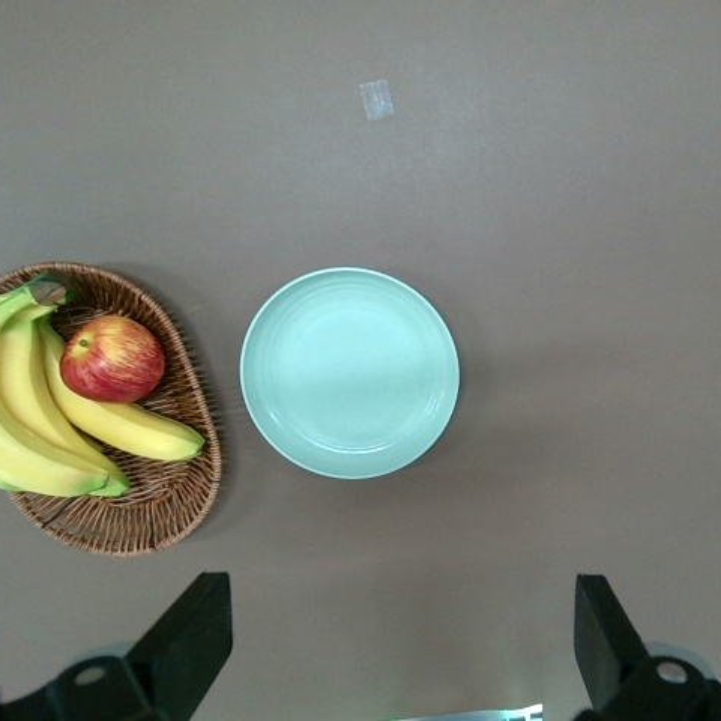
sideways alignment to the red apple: Left by 25.7 cm
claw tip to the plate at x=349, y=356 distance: 39.6 cm
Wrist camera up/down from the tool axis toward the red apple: Up
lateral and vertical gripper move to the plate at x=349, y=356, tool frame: Left by 7.7 cm / up by 3.8 cm
